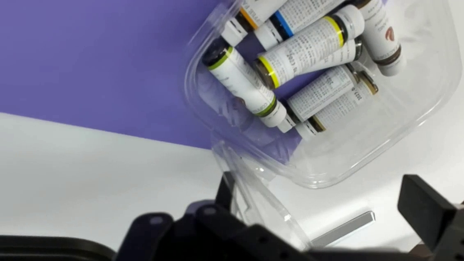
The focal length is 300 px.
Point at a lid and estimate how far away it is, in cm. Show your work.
Location: (234, 33)
Opposite edges: (225, 24), (241, 40)
Apparent span = √((241 - 225)² + (40 - 24)²) = 23 px
Actual span ≈ 1.4 cm
Distance from the camera = focal length · actual span / apparent span = 300 · 1.4 / 23 = 18.3 cm
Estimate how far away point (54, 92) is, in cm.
21.7
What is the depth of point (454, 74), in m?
0.309
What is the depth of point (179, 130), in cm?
26.7
